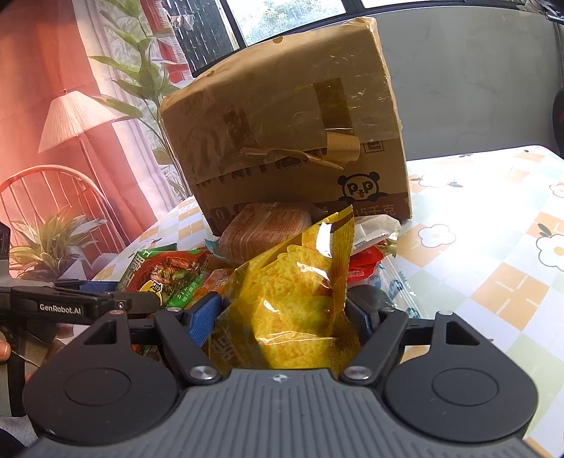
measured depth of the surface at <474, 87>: 39.2 inches
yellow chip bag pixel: <300, 289>
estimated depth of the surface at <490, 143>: 44.5 inches
